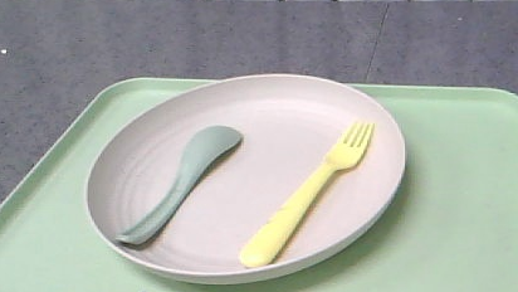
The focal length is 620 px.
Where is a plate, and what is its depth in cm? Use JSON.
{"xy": [291, 117], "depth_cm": 51.4}
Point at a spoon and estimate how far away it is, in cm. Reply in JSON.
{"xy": [215, 140], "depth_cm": 48.1}
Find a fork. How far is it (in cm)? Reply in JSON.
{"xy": [346, 152], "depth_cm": 47.1}
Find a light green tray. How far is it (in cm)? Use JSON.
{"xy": [441, 283], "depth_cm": 37.4}
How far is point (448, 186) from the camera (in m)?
0.443
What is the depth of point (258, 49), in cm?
64.1
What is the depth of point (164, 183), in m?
0.470
